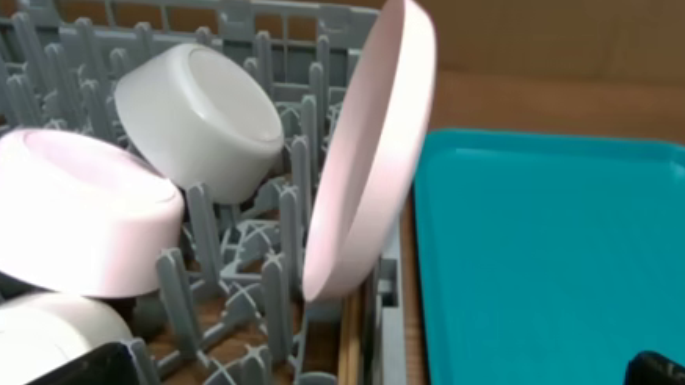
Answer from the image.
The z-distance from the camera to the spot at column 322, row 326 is 32.6 centimeters.
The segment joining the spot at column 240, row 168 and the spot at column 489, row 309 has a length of 19.3 centimeters.
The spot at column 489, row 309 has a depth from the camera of 34.2 centimeters.
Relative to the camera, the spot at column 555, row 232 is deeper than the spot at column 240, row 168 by 6.4 centimeters.
